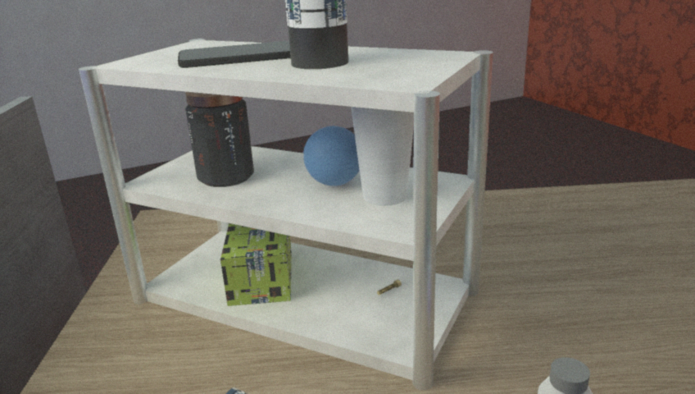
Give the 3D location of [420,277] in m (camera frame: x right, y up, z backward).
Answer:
(0.067, -0.074, -0.530)

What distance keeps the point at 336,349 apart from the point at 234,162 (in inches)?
9.42

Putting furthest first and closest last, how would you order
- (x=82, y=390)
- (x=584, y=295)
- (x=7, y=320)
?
(x=7, y=320), (x=584, y=295), (x=82, y=390)

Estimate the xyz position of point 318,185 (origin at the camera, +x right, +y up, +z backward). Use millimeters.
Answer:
(-34, 14, -671)

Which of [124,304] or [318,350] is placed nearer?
[318,350]

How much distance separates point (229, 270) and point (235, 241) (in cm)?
4.3

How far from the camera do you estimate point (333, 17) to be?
0.557 meters

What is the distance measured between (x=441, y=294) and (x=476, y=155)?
0.584 ft

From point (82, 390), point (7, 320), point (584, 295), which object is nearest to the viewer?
point (82, 390)

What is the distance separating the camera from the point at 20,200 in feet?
2.887

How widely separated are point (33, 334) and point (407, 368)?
0.626 meters

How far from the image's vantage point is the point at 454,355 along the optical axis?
62.9cm

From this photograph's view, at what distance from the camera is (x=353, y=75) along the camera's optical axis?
1.769ft

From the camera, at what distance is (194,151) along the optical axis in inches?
26.24

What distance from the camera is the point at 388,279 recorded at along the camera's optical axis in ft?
2.440

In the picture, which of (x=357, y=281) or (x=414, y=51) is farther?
(x=357, y=281)

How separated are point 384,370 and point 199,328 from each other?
0.767 ft

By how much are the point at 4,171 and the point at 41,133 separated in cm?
13.2

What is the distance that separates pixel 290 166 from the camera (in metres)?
0.730

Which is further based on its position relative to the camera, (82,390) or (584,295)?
(584,295)

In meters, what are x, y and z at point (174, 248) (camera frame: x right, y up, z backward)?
(-0.264, -0.078, -0.879)

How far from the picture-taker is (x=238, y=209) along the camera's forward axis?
61.9 cm

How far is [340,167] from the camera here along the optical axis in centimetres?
62.9
